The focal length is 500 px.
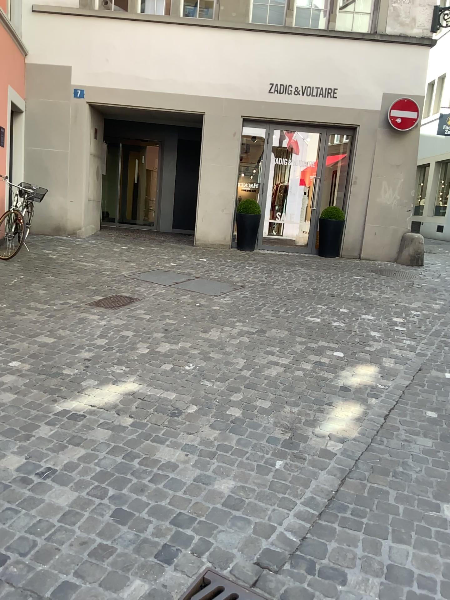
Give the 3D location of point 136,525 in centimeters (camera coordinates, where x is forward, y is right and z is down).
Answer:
(202, -36, 92)

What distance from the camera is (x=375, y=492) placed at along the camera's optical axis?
2.32m

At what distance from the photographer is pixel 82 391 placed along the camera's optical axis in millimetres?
3137

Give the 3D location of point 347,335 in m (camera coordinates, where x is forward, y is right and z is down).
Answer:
(4.62, 1.12, 0.34)

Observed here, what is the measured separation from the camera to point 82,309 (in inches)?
190

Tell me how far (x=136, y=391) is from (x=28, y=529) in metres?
1.29

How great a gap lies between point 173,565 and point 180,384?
1.58 meters

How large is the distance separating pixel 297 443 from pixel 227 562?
0.96m

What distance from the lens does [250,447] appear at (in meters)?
2.64

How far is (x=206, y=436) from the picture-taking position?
2.72 m

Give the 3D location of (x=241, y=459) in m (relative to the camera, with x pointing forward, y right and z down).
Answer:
(2.52, 0.08, 0.81)

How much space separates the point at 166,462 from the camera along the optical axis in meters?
2.46

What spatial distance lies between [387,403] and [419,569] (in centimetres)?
146

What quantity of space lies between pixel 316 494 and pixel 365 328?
2807 millimetres

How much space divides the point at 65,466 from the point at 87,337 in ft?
6.01

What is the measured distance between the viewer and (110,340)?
408 cm

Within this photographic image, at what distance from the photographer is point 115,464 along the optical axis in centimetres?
241

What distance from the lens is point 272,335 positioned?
450 cm
